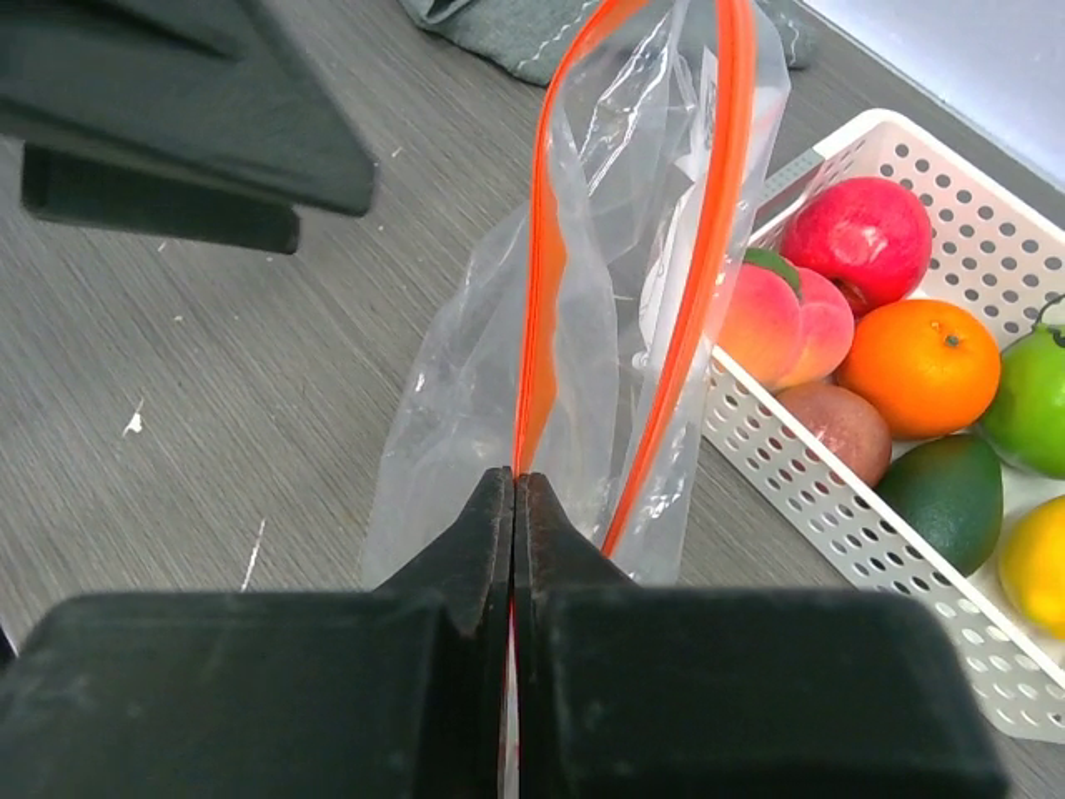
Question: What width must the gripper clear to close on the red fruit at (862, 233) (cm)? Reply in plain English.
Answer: The red fruit at (862, 233) is roughly 7.5 centimeters across.

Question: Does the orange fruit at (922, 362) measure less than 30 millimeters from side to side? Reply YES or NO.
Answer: NO

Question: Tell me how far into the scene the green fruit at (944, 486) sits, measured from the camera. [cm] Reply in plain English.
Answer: The green fruit at (944, 486) sits 31.4 centimeters from the camera.

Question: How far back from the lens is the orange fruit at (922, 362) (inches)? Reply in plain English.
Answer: The orange fruit at (922, 362) appears at a camera distance of 12.9 inches.

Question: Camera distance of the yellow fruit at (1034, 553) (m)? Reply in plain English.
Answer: The yellow fruit at (1034, 553) is at a depth of 0.315 meters.

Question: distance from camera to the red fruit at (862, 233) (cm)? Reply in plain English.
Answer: Measured from the camera, the red fruit at (862, 233) is 35.6 centimeters away.

